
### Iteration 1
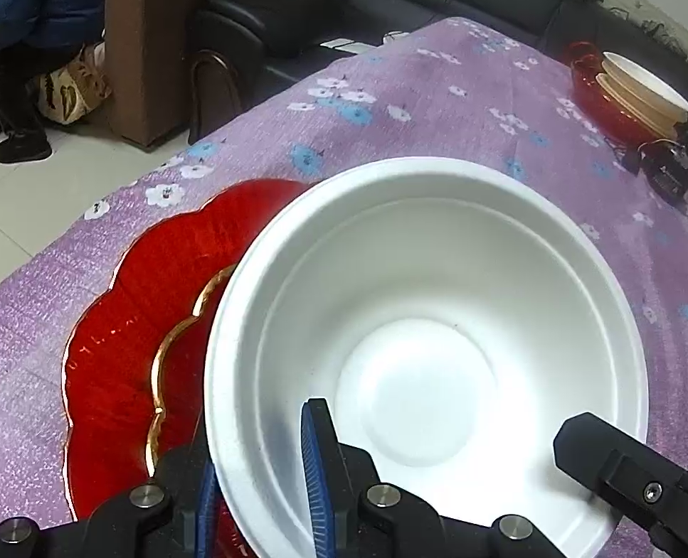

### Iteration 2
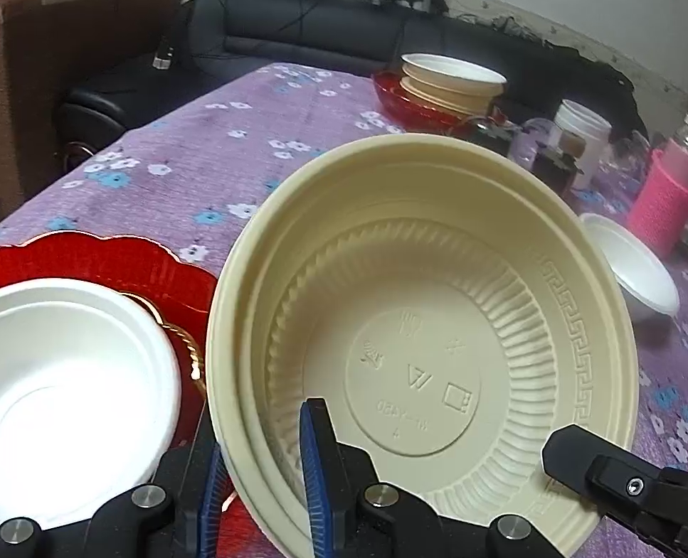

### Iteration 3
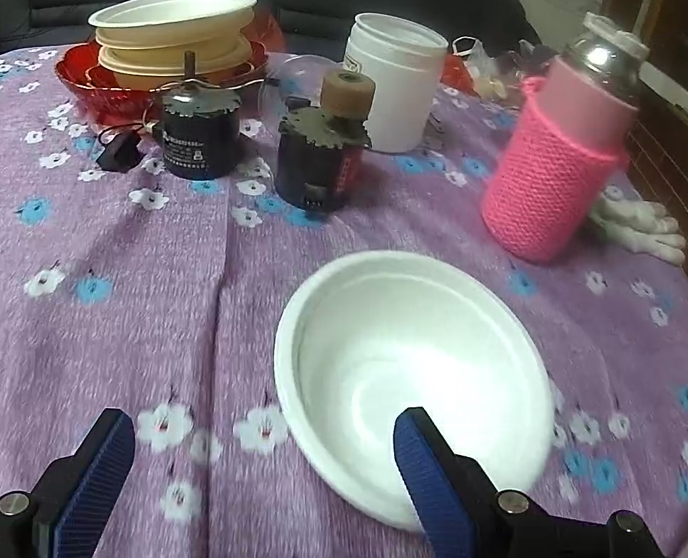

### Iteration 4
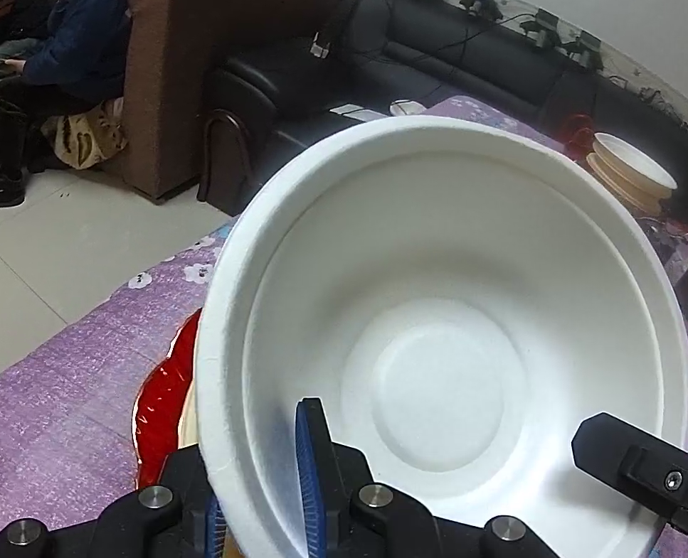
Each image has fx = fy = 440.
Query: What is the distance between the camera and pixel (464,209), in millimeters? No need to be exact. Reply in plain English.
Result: I'd say 147 mm.
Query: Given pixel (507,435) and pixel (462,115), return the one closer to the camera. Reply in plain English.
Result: Pretty sure it's pixel (507,435).
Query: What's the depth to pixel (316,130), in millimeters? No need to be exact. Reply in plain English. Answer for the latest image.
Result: 1280 mm, roughly.
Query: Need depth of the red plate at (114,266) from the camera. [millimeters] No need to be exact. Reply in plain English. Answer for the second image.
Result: Close to 217 mm.
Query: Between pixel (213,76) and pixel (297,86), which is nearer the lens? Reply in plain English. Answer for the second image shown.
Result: That would be pixel (297,86).
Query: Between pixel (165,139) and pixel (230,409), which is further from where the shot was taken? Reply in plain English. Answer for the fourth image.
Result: Pixel (165,139), I'd say.
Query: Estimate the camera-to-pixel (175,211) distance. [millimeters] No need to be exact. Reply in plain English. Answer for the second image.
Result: Pixel (175,211) sits about 327 mm away.
